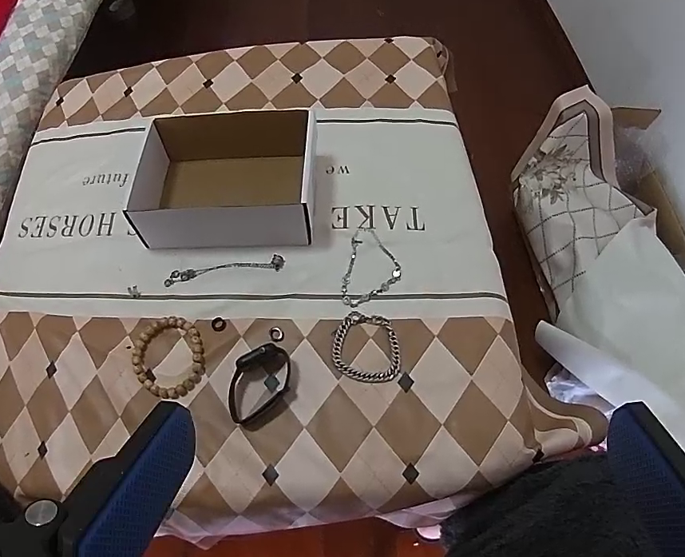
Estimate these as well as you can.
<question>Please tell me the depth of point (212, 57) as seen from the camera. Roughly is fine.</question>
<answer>It's 62 cm away.</answer>
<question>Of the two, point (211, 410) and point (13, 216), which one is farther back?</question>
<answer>Point (13, 216) is further away.</answer>
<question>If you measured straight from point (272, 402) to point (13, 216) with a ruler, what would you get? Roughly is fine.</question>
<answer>It's about 41 cm.</answer>
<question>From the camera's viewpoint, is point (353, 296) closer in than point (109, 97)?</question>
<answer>Yep.</answer>
